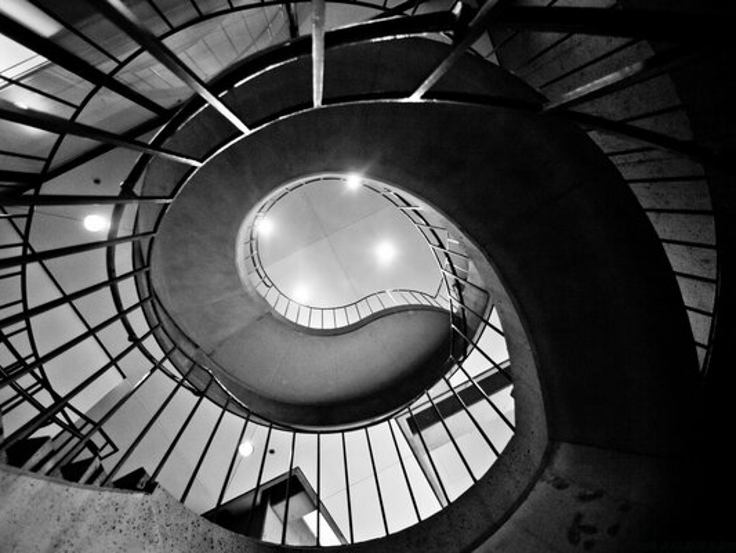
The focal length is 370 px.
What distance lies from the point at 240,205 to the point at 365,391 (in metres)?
3.73

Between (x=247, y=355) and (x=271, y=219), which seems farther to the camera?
(x=271, y=219)

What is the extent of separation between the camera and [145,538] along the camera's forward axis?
221cm

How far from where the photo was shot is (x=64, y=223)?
606cm

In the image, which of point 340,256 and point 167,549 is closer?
point 167,549

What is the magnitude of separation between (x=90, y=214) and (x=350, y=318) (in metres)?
7.30

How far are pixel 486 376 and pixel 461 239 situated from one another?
688 cm

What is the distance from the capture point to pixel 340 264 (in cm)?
1150

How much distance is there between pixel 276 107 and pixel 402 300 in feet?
28.3

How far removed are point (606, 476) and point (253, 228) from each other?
5127 mm

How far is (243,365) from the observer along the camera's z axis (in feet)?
19.6

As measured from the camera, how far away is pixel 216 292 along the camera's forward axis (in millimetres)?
5277

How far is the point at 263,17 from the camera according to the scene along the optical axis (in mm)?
4609

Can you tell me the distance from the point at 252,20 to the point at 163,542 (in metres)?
5.28

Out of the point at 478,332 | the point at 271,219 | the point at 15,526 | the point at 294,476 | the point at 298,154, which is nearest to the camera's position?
the point at 15,526

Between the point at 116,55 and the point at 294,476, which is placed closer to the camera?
the point at 116,55

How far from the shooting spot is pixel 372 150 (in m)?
3.60

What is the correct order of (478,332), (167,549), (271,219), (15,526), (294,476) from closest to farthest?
(15,526), (167,549), (478,332), (294,476), (271,219)

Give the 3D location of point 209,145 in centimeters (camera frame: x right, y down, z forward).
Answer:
(-162, -133, 381)

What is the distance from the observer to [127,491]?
2.15 metres

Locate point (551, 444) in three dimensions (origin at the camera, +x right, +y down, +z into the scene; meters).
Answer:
(1.40, 1.28, 2.86)

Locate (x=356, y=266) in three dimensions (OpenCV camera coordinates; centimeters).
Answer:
(-35, -32, 1157)

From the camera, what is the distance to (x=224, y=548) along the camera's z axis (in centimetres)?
265
